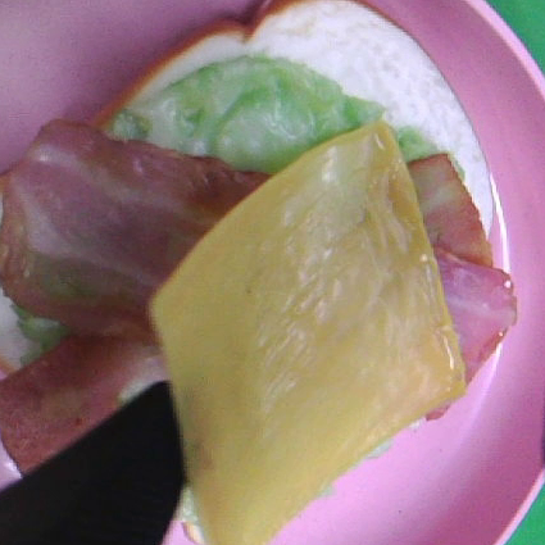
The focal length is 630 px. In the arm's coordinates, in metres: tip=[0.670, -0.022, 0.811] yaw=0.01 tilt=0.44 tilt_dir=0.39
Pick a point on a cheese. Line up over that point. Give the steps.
Cheese: pixel (312, 349)
Where the gripper would land: (315, 372)
Gap right in the picture ≈ 0.000 m
Gap up in the picture ≈ 0.006 m
Picture right, in the arm's axes = (cos(yaw), sin(yaw)) = (cos(0.01), sin(0.01)) = (1.000, 0.010)
Picture up, in the arm's axes = (-sin(yaw), cos(yaw)) = (-0.010, 1.000)
Move = gap right × picture right + gap up × picture up = 0.000 × (1.000, 0.010) + 0.006 × (-0.010, 1.000) = (0.000, 0.006) m
New position = tip + move = (0.670, -0.022) + (0.000, 0.006) = (0.670, -0.016) m
Length of the move = √(0.000² + 0.006²) = 0.006 m
Already lined up (within 0.02 m)? 0.006 < 0.02, so yes
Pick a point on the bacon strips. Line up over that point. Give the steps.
Bacon strips: pixel (99, 227)
Where the gripper would land: (315, 372)
Gap right in the picture ≈ -0.043 m
Gap up in the picture ≈ 0.033 m
Picture right, in the arm's axes = (cos(yaw), sin(yaw)) = (cos(0.01), sin(0.01)) = (1.000, 0.010)
Picture up, in the arm's axes = (-sin(yaw), cos(yaw)) = (-0.010, 1.000)
Move = gap right × picture right + gap up × picture up = -0.043 × (1.000, 0.010) + 0.033 × (-0.010, 1.000) = (-0.043, 0.033) m
New position = tip + move = (0.670, -0.022) + (-0.043, 0.033) = (0.627, 0.011) m
Length of the move = √((-0.043)² + 0.033²) = 0.054 m
Already lined up (within 0.02 m)? 0.054 ≥ 0.02, so no
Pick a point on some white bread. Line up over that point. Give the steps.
White bread: pixel (362, 55)
Where the gripper would land: (315, 372)
Gap right in the picture ≈ 0.022 m
Gap up in the picture ≈ 0.073 m
Picture right, in the arm's axes = (cos(yaw), sin(yaw)) = (cos(0.01), sin(0.01)) = (1.000, 0.010)
Picture up, in the arm's axes = (-sin(yaw), cos(yaw)) = (-0.010, 1.000)
Move = gap right × picture right + gap up × picture up = 0.022 × (1.000, 0.010) + 0.073 × (-0.010, 1.000) = (0.021, 0.073) m
New position = tip + move = (0.670, -0.022) + (0.021, 0.073) = (0.691, 0.051) m
Length of the move = √(0.021² + 0.073²) = 0.076 m
Already lined up (within 0.02 m)? 0.076 ≥ 0.02, so no
